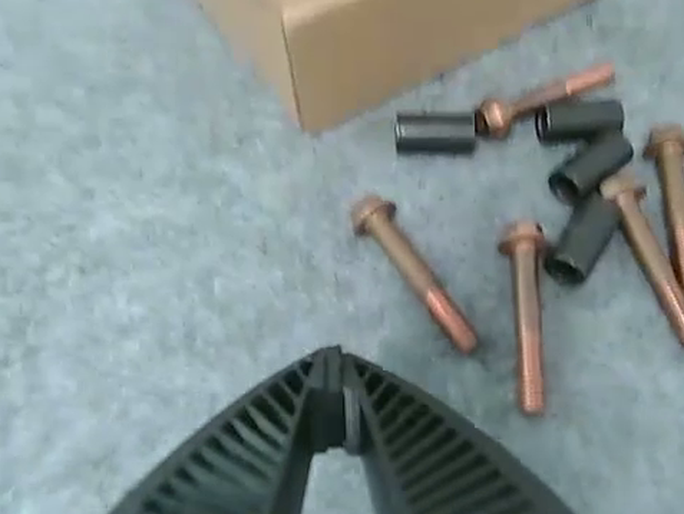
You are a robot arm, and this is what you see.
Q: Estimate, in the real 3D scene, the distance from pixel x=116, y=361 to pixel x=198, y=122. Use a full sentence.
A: Measured point to point, pixel x=116, y=361 and pixel x=198, y=122 are 11.7 centimetres apart.
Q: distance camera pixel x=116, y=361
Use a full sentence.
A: Looking through the camera, pixel x=116, y=361 is about 25.3 centimetres away.
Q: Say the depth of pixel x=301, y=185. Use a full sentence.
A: Looking through the camera, pixel x=301, y=185 is about 28.6 centimetres away.
